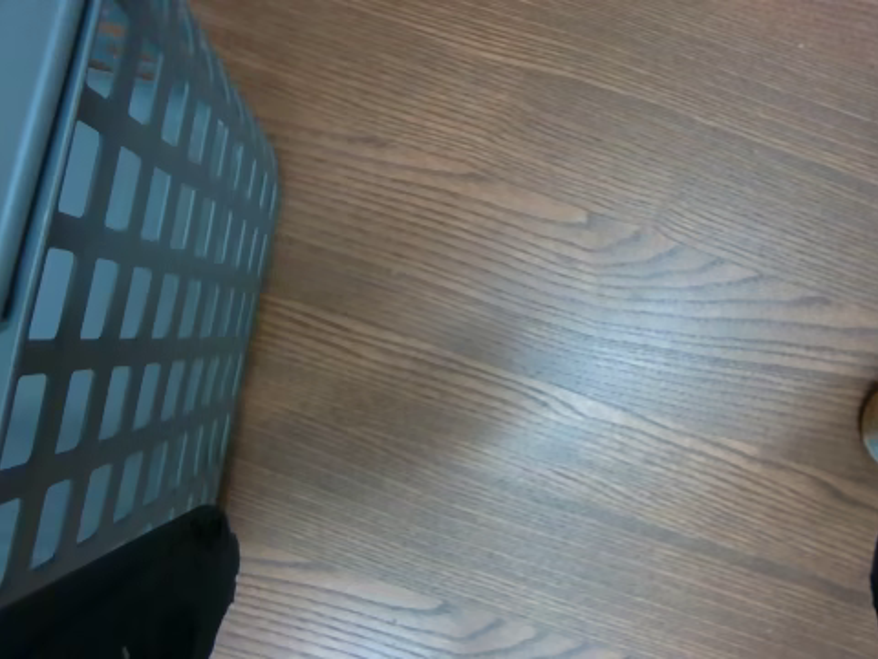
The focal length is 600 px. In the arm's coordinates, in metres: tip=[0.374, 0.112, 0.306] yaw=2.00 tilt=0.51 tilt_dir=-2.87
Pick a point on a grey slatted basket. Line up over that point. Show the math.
Grey slatted basket: at (110, 174)
Spot straight below the gripper: (483, 401)
Gap right in the image ~ -0.115 m
Gap up in the image ~ 0.081 m
Image right, in the arm's axes = (cos(yaw), sin(yaw)) = (cos(2.00), sin(2.00)) = (-0.416, 0.909)
Image up, in the arm's axes = (-sin(yaw), cos(yaw)) = (-0.909, -0.416)
Move = gap right * image right + gap up * image up = -0.115 * (-0.416, 0.909) + 0.081 * (-0.909, -0.416) = (-0.026, -0.138) m
Target = tip + move = (0.374, 0.112) + (-0.026, -0.138) = (0.348, -0.026) m
Length of the move = sqrt((-0.026)**2 + (-0.138)**2) = 0.140 m
Lined up before moving (within 0.02 m)? 0.140 >= 0.02, so no
